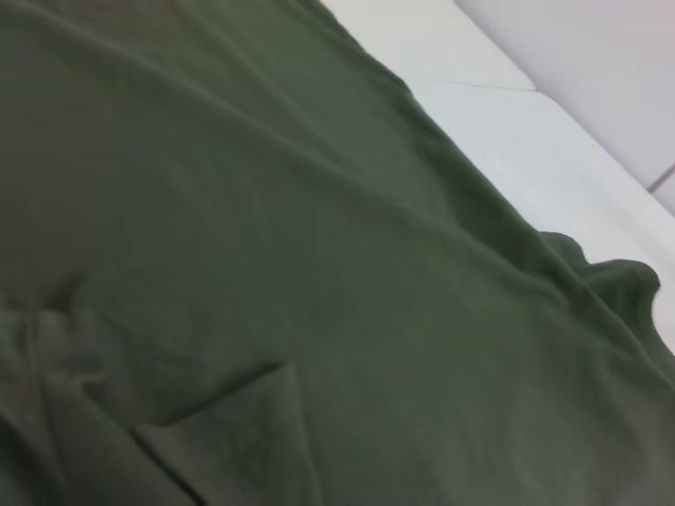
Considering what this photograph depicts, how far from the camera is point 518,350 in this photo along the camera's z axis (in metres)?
0.39

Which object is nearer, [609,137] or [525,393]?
[525,393]

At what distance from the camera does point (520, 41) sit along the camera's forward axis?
84.6 centimetres

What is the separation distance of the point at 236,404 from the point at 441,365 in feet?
0.42

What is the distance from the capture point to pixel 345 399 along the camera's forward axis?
29.7cm

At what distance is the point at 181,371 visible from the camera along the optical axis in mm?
261

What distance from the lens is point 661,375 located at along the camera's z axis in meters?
0.42

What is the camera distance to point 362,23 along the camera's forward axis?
2.100 ft

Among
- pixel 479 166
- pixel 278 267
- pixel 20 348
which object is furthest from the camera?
pixel 479 166

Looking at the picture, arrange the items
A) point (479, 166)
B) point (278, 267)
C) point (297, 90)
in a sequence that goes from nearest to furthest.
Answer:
point (278, 267) → point (297, 90) → point (479, 166)

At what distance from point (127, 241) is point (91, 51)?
144 millimetres

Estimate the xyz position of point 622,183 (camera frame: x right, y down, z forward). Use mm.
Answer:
(333, -84, 739)

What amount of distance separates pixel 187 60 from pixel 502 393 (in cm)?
28.2

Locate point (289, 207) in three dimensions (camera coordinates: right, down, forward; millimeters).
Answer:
(-23, -29, 368)

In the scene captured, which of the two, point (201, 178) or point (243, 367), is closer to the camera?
point (243, 367)

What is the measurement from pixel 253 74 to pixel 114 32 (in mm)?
97

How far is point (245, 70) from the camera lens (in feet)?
1.47

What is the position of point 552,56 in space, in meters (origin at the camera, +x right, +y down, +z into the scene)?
(0.282, -0.255, 0.823)

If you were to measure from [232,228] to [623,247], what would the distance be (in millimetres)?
429

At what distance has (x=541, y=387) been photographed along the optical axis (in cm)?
37.6

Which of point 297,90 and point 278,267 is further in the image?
point 297,90

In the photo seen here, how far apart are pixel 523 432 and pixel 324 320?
124 mm

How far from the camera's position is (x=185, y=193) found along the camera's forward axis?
0.33 metres
